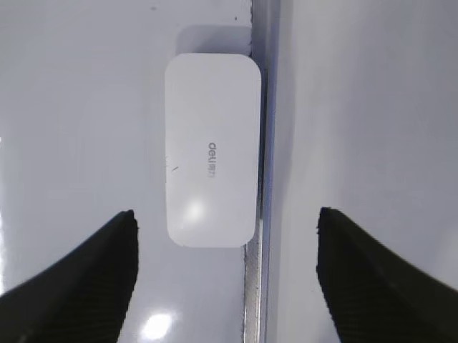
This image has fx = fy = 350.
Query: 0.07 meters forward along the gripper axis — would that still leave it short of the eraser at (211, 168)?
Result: yep
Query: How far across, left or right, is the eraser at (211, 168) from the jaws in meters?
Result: 0.009 meters to the left
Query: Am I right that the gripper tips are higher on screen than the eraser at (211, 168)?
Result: nope
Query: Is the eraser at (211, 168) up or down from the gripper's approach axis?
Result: down
